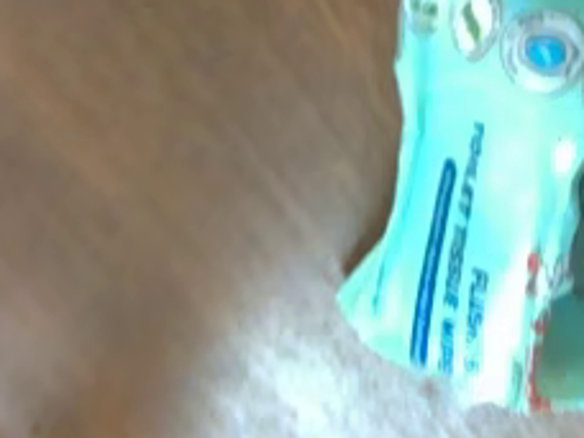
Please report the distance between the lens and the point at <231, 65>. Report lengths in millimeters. Roughly 194 millimeters from the viewpoint.
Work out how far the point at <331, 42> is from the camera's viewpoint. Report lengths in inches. Looks like 7.3 inches.
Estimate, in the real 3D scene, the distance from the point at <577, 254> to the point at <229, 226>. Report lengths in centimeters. Approximately 9.4 centimeters.
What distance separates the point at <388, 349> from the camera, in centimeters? That's 18.4 centimeters.
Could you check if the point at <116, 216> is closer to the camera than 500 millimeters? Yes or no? Yes.
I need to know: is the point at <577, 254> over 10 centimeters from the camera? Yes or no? Yes.
